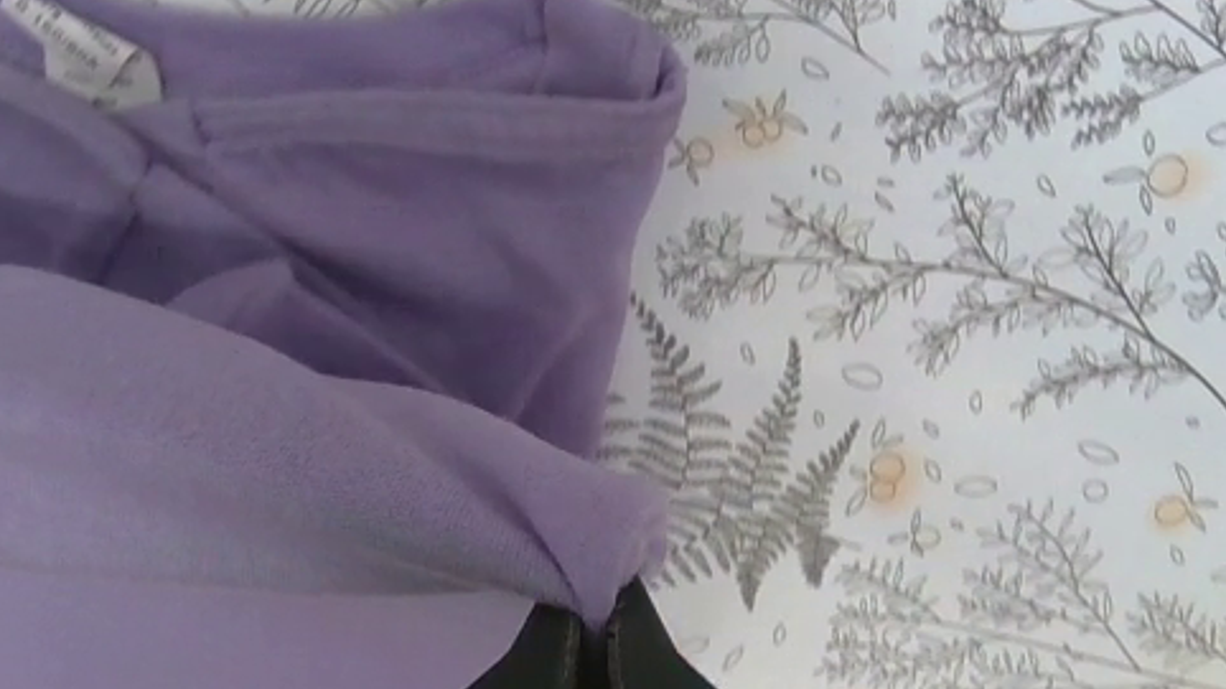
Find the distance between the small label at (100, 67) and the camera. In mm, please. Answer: 220 mm.
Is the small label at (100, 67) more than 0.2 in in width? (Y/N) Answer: Y.
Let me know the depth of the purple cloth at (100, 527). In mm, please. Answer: 169 mm.
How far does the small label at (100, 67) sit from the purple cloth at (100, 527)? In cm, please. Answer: 11 cm.
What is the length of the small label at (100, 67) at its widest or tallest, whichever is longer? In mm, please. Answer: 33 mm.
